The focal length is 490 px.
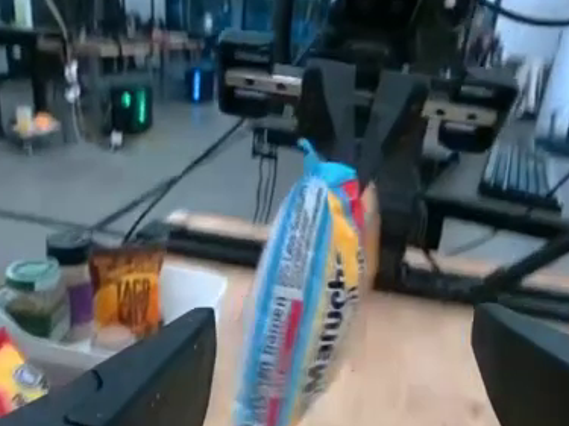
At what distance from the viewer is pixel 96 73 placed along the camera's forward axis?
4437 mm

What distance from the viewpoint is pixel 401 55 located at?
0.308 metres

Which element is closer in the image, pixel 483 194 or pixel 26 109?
pixel 483 194

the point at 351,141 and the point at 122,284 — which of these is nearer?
the point at 351,141

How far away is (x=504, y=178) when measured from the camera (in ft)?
3.244

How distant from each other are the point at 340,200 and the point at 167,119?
5.388 m

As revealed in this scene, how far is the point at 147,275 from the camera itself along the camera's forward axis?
0.492 metres

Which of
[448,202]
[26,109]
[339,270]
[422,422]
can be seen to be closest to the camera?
[339,270]

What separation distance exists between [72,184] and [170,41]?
228.7cm

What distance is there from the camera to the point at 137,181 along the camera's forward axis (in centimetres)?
358.8

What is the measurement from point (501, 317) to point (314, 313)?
116 millimetres

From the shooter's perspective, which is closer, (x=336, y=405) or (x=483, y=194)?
(x=336, y=405)

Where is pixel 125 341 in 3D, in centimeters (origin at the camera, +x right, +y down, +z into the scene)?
(-14.5, 11.8, 44.5)

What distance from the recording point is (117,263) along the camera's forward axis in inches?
18.73

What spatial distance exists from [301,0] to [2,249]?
2.094 m

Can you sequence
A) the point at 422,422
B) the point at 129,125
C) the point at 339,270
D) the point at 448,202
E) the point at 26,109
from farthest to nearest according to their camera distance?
1. the point at 129,125
2. the point at 26,109
3. the point at 448,202
4. the point at 422,422
5. the point at 339,270

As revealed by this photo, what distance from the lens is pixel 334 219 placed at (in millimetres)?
212

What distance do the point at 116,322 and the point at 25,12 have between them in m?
4.212

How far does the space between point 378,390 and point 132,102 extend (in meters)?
4.563

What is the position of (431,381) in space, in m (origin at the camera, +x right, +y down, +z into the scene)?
(0.159, 0.182, 0.518)

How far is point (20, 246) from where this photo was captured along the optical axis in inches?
99.13

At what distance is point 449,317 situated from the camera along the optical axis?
65.0 centimetres

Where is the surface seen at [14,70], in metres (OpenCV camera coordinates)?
(-2.302, -1.214, 4.276)
